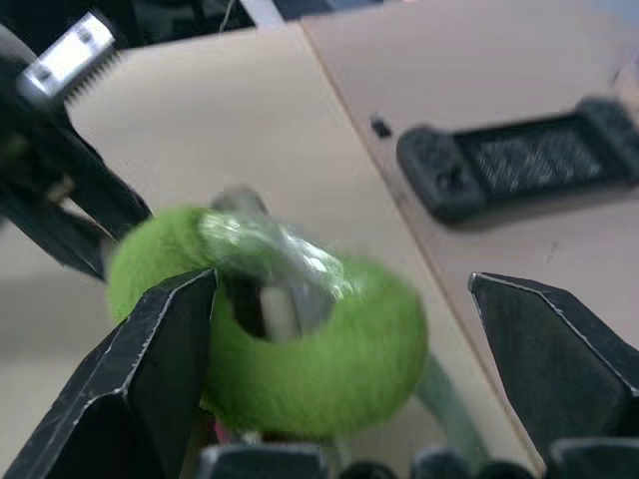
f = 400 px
> Calculate the distance from the surface at (49, 142) to the surface at (406, 377).
~151 millimeters
> With the surface at (49, 142) as zero, what's the depth of the surface at (109, 210)?
~24 millimeters
> Compare the depth of the surface at (174, 211) and the surface at (20, 156). Which is farther?
The surface at (20, 156)
> Depth reading at the surface at (406, 377)?
~93 millimeters
> how far away is the surface at (341, 333) from the surface at (20, 156)
~136 millimeters
> Estimate the camera's range to the surface at (340, 345).
~93 millimeters
> Quick one: depth of the surface at (341, 333)?
~94 millimeters
